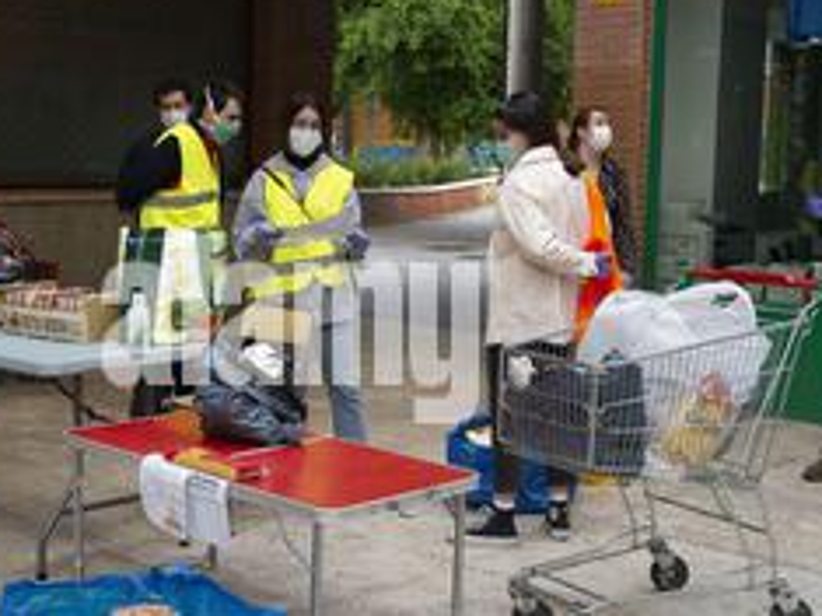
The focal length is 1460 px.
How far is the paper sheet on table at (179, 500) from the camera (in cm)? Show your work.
Endpoints: (138, 487), (231, 523)
True size: about 31.1 cm
Apparent size = sqrt((231 - 138)^2 + (523 - 487)^2) = 100 px
Distance = focal length * true size / apparent size = 1460 * 31.1 / 100 = 454.1 cm
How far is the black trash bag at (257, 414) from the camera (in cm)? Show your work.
Endpoints: (196, 412), (306, 419)
True size: about 37.7 cm
Apparent size = sqrt((306 - 196)^2 + (419 - 412)^2) = 110 px
Distance = focal length * true size / apparent size = 1460 * 37.7 / 110 = 500.4 cm
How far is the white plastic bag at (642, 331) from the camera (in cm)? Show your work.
Endpoints: (577, 351), (687, 324)
True size: about 37.2 cm
Apparent size = sqrt((687 - 577)^2 + (351 - 324)^2) = 113 px
Distance = focal length * true size / apparent size = 1460 * 37.2 / 113 = 480.6 cm
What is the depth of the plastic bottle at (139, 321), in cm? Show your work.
Endpoints: (138, 290), (138, 345)
True size: about 22.0 cm
Apparent size = 345 - 290 = 55 px
Distance = focal length * true size / apparent size = 1460 * 22.0 / 55 = 584.0 cm
